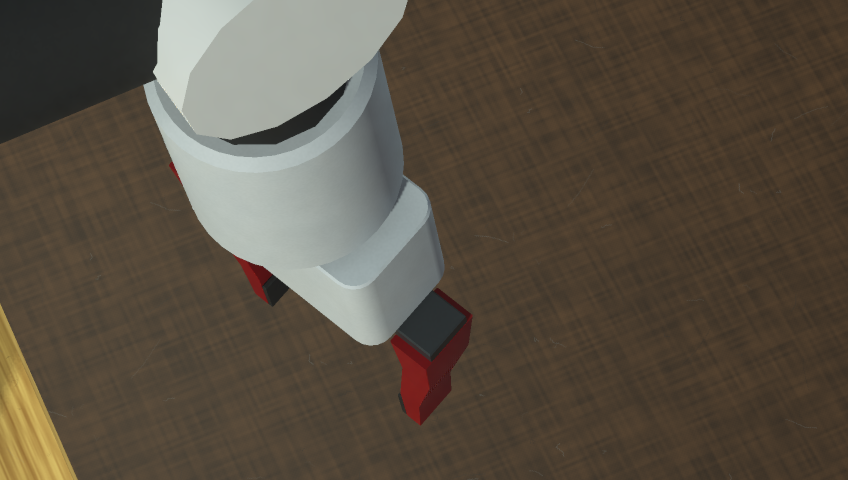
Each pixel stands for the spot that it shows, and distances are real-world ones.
- line length the point at (367, 3) to the point at (31, 95): 3 in
- depth at the point at (31, 95): 29 in
- the point at (340, 117) compared to the point at (134, 225), nearer: The point at (340, 117)
